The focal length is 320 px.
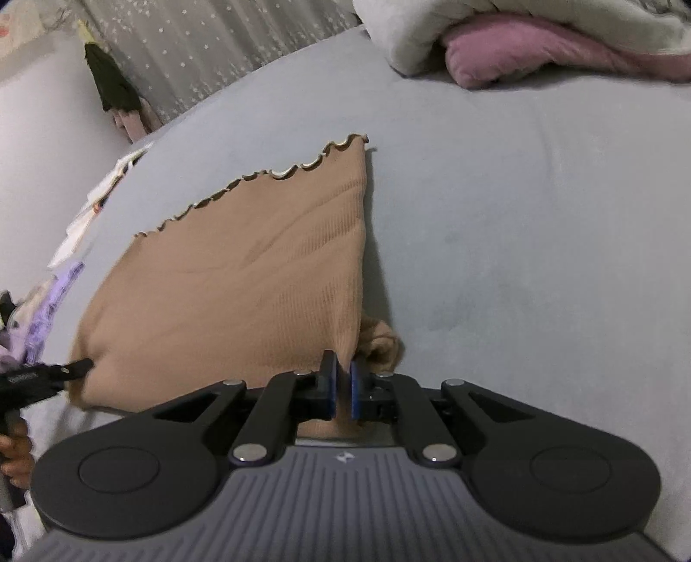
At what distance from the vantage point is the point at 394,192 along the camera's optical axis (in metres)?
0.256

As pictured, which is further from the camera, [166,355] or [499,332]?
[166,355]

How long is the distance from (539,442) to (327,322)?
116 mm

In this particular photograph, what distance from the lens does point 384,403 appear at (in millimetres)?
89

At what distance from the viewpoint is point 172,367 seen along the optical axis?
188 mm

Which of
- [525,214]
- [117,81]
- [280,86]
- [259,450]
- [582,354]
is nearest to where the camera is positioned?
[259,450]

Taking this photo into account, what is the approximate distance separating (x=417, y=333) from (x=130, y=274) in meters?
0.357

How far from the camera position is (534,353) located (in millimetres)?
139

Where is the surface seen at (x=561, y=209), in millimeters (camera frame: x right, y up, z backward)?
(146, 50, -181)

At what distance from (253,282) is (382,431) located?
5.23 inches

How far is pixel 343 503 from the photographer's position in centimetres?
4.4

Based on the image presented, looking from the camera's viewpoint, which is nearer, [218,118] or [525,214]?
[525,214]

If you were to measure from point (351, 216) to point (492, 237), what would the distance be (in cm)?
10.1

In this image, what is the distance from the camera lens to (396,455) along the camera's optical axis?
0.185 feet

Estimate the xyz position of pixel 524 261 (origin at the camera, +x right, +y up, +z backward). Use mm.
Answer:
(105, 13, -172)

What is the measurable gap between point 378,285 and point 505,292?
0.079m

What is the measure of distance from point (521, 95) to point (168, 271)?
0.438 m

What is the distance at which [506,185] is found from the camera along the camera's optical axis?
8.38 inches

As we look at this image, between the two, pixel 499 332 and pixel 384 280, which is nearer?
pixel 499 332

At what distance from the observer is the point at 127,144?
198.3 cm

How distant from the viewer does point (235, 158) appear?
0.465 metres

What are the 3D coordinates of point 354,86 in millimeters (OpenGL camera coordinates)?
(11, 333, -474)

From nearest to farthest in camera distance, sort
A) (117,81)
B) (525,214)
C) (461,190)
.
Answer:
(525,214) < (461,190) < (117,81)
